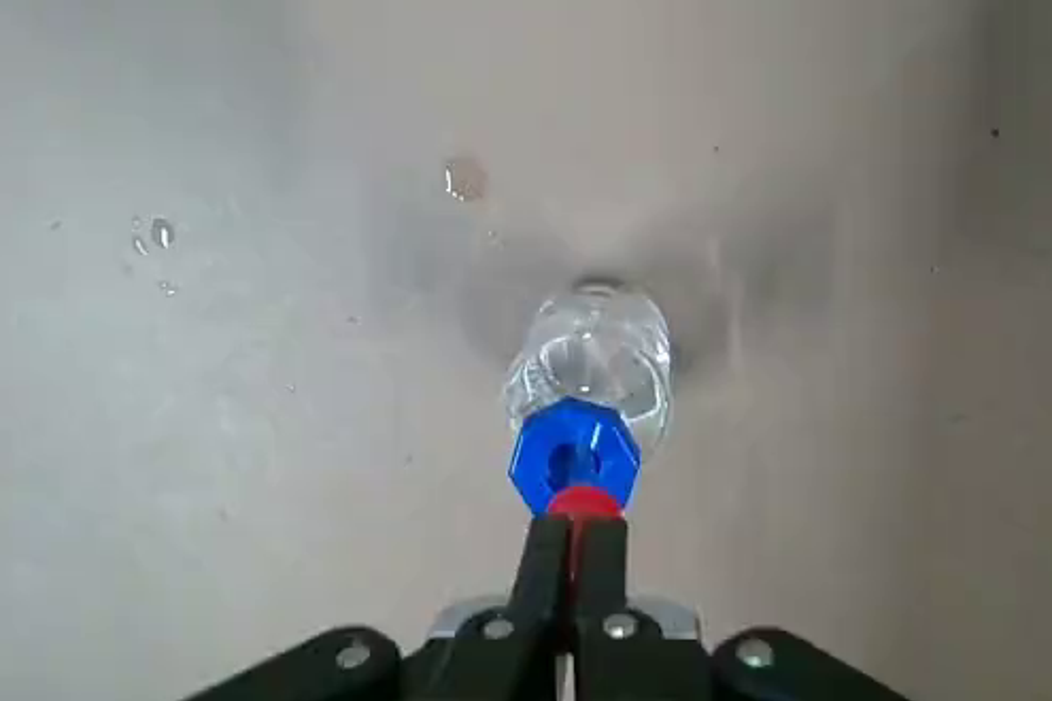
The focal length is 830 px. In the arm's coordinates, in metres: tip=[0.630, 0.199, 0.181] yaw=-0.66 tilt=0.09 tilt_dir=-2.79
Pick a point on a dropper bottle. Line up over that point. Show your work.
Dropper bottle: at (594, 360)
Spot straight below the gripper: (610, 417)
Gap right in the picture ≈ -0.007 m
Gap up in the picture ≈ 0.004 m
Picture right, in the arm's axes = (cos(yaw), sin(yaw)) = (cos(-0.66), sin(-0.66)) = (0.790, -0.613)
Picture up, in the arm's axes = (-sin(yaw), cos(yaw)) = (0.613, 0.790)
Move = gap right * picture right + gap up * picture up = -0.007 * (0.790, -0.613) + 0.004 * (0.613, 0.790) = (-0.003, 0.007) m
Target = tip + move = (0.630, 0.199) + (-0.003, 0.007) = (0.627, 0.206) m
Length of the move = sqrt((-0.003)^2 + 0.007^2) = 0.008 m
Lined up before the move (within 0.02 m)? 0.008 < 0.02, so yes
